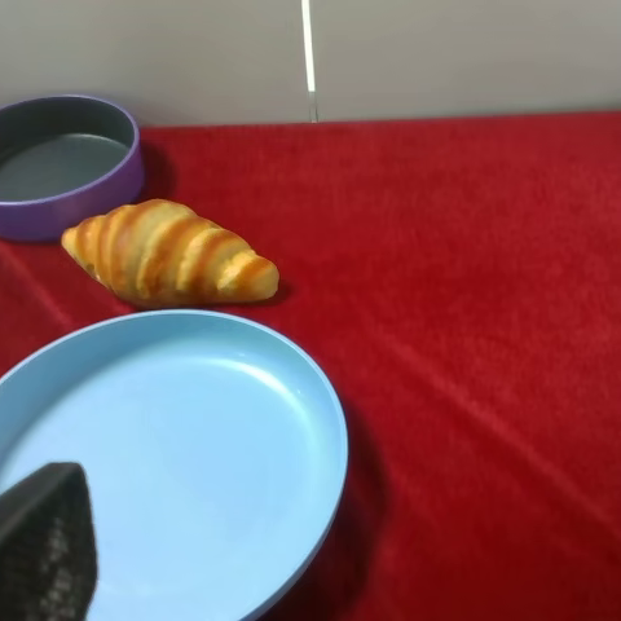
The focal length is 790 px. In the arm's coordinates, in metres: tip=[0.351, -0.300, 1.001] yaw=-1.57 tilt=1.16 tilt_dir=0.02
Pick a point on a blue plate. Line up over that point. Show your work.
Blue plate: pixel (149, 452)
Spot straight below the gripper: below the image
Error right in the image: about -0.124 m
Error up in the image: about 0.180 m
Image right, in the arm's axes = (cos(yaw), sin(yaw)) = (cos(-1.57), sin(-1.57)) = (0.001, -1.000)
Image up, in the arm's axes = (-sin(yaw), cos(yaw)) = (1.000, 0.001)
Move = error right * image right + error up * image up = -0.124 * (0.001, -1.000) + 0.180 * (1.000, 0.001) = (0.180, 0.124) m
Target = tip + move = (0.351, -0.300) + (0.180, 0.124) = (0.531, -0.176) m
Length of the move = sqrt(0.180^2 + 0.124^2) = 0.219 m
Lined up already (within 0.02 m)? 0.219 >= 0.02, so no
